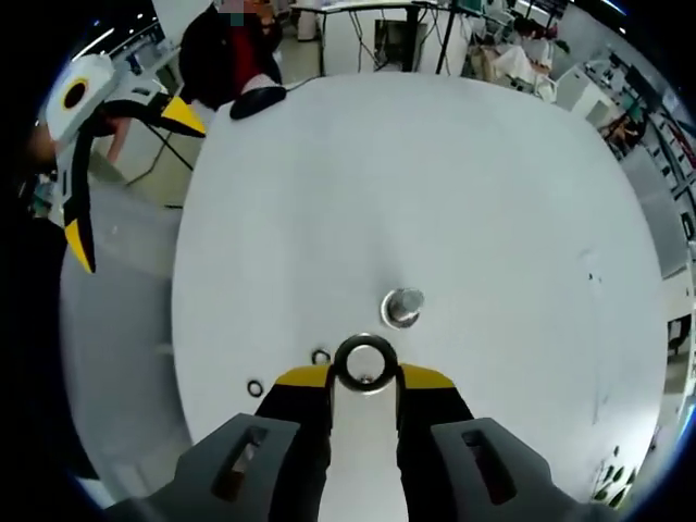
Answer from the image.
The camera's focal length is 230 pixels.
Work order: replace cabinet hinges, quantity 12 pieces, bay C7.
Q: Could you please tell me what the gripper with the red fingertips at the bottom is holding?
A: The fingertips are yellow; it's holding a ring.
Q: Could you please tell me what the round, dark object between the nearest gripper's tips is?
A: It is a ring that looks like a washer.
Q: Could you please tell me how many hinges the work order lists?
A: The work order lists 12 pieces.
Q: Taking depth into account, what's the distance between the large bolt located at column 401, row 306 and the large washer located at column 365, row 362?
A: It comes to 0.081 m.
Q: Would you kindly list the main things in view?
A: A white table, metal rings, a bolt-like metal piece, two grippers, a person and office clutter.
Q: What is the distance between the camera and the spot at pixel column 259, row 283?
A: Approximately 0.221 m.
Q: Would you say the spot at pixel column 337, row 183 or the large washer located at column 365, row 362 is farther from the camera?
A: The spot at pixel column 337, row 183 is further.
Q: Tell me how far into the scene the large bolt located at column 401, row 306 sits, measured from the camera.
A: Approximately 0.146 m.
